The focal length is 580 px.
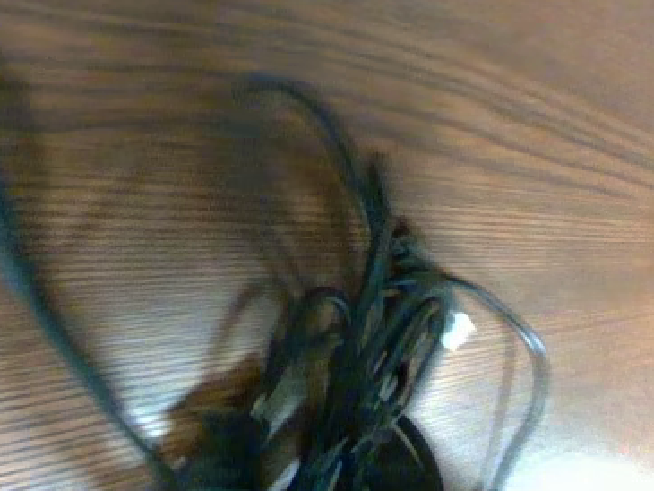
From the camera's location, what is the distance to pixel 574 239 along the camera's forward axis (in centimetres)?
27.5

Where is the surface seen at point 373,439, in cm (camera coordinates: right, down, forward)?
(1.4, 6.0, 18.0)

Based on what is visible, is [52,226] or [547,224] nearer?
[52,226]

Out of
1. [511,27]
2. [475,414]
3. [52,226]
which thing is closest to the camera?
[52,226]

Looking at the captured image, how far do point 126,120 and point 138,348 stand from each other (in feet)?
0.17

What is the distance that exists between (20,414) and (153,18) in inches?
3.55

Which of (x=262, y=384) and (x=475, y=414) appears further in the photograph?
(x=475, y=414)

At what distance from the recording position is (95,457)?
0.14 metres

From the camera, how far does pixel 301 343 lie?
169 millimetres

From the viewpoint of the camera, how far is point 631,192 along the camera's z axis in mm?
310

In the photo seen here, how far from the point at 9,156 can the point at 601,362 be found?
0.31 meters

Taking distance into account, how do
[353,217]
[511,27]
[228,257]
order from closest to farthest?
[228,257] → [353,217] → [511,27]

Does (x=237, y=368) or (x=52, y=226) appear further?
(x=237, y=368)

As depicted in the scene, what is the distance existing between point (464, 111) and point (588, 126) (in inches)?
3.72

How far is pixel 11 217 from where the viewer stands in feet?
0.38

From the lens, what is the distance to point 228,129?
14.3 centimetres

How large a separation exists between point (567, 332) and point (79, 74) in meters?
0.25

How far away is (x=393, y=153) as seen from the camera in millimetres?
184

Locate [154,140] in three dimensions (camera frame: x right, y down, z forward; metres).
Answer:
(-0.039, -0.024, 0.132)

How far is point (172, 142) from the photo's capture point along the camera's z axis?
134mm

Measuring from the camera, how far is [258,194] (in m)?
0.15

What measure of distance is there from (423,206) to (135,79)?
106 mm

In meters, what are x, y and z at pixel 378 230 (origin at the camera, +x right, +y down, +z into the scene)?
(0.016, -0.005, 0.184)
